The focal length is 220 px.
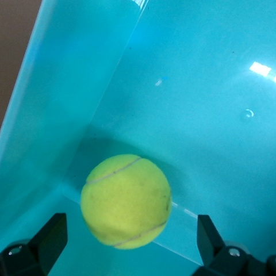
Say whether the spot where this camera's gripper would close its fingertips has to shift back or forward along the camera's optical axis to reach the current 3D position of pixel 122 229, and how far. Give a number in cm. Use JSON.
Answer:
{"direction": "back", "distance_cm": 2.2}

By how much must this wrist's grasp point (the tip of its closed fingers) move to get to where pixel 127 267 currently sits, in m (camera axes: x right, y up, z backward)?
(-0.005, -0.044, -0.014)

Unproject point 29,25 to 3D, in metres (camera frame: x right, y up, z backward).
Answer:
(-0.081, 0.084, -0.169)

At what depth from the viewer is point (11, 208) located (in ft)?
0.450

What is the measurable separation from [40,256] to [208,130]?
0.140 m

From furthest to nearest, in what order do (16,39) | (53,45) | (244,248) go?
(244,248) > (16,39) > (53,45)

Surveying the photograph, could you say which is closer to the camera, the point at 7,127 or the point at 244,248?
the point at 7,127

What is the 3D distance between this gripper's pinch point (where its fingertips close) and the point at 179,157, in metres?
0.062

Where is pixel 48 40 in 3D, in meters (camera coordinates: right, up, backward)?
(-0.033, 0.036, -0.084)

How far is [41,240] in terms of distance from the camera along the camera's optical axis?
0.118 metres

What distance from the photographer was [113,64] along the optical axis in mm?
161

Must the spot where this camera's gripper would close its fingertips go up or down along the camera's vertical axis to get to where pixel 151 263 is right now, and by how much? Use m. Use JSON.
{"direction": "down", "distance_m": 0.048}

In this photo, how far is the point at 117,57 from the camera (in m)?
0.161

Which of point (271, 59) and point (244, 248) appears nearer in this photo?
point (271, 59)

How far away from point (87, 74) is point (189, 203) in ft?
0.459

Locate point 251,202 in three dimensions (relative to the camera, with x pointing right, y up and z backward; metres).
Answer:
(0.100, -0.057, -0.191)

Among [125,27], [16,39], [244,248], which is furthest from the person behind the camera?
[244,248]

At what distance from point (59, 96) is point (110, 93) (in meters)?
0.064

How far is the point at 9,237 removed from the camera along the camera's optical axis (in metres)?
0.152

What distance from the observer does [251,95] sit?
164 mm

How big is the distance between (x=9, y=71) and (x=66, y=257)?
0.150 meters

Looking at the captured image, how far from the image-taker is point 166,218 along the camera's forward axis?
15.3 cm

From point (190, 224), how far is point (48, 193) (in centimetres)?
12.8

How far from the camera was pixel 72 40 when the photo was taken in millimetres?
98

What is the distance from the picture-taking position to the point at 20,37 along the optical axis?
172 mm

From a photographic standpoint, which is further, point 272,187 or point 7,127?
point 272,187

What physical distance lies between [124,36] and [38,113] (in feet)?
0.264
